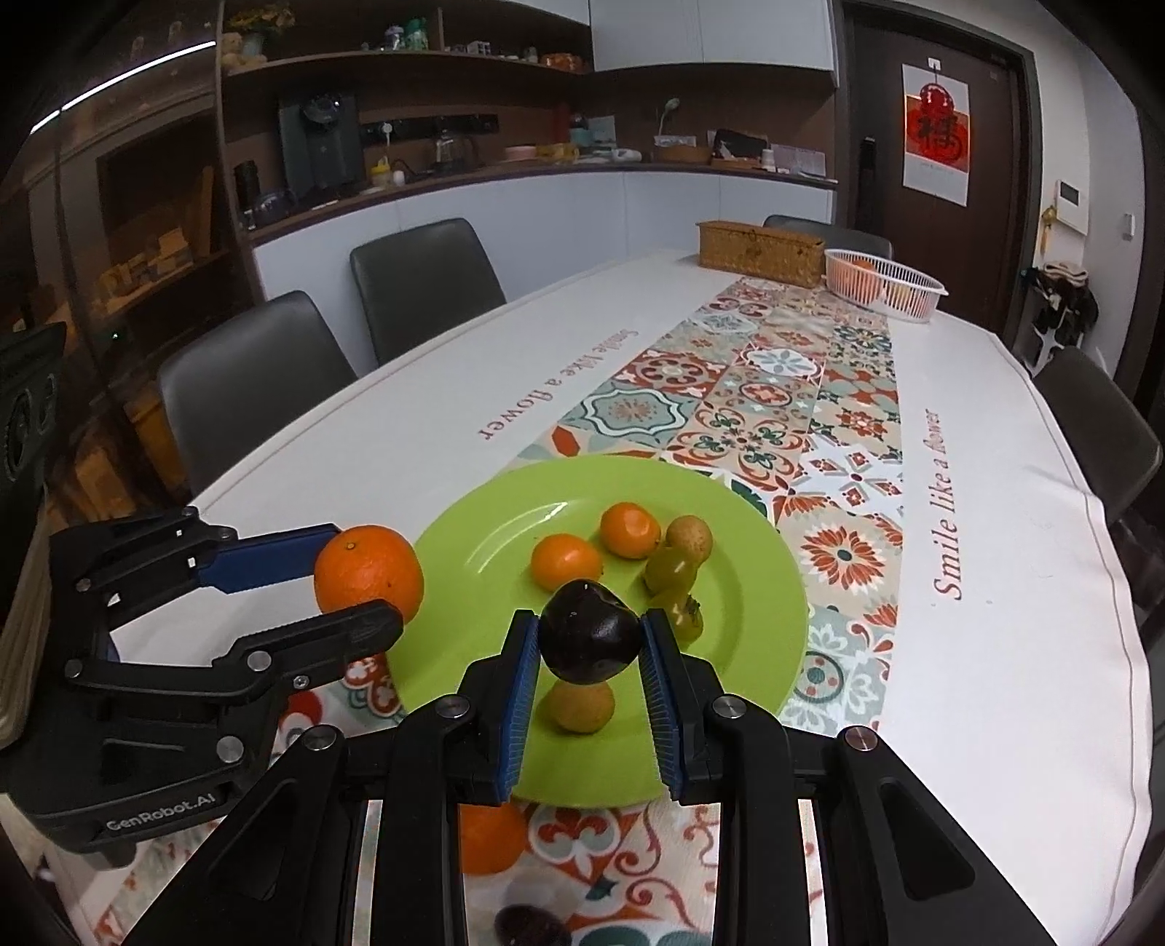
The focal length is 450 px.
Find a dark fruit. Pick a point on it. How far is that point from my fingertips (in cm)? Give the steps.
Where the fingertips would meet: at (593, 624), depth ≈ 12.9 cm
Dark fruit: at (588, 635), depth ≈ 10.6 cm
Forward = object depth − fingertip depth = 10.6 − 12.9 = -2.3 cm
Right of the fingertips ≈ -0.1 cm
Down from the fingertips ≈ -0.4 cm
Straight-line distance = √(forward² + right² + down²) = √((-2.3)² + (-0.1)² + (-0.4)²) = 2.3 cm
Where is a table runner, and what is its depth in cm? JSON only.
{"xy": [770, 392], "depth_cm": 40.4}
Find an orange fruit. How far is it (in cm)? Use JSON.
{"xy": [365, 563], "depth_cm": 12.7}
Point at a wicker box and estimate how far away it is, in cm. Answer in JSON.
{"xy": [737, 247], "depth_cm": 75.3}
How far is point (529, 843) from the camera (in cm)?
14.5
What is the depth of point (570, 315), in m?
0.601
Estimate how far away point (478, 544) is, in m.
0.259
